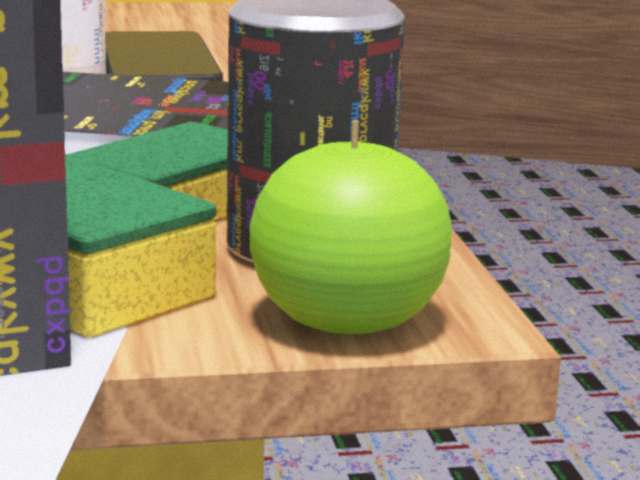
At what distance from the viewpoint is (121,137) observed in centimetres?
73.5

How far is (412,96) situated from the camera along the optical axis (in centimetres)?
387.0

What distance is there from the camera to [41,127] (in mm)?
478

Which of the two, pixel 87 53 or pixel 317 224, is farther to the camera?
pixel 87 53

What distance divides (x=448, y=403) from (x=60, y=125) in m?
0.176

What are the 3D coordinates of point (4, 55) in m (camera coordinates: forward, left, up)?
(0.466, 0.103, 0.060)

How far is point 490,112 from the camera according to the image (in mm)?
3837

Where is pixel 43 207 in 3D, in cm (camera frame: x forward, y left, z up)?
(48.7, 9.4, 1.1)

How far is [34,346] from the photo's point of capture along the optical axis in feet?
1.647

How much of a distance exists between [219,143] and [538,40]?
3.162 m

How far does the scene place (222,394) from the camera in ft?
1.694

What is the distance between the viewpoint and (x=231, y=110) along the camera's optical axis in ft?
1.976

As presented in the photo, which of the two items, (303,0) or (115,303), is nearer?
(115,303)

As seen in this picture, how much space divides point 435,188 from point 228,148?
116 millimetres

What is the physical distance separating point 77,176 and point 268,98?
3.43 inches

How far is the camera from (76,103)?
790 mm

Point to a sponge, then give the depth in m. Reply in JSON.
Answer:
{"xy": [133, 248], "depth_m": 0.538}

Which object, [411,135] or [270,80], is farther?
[411,135]
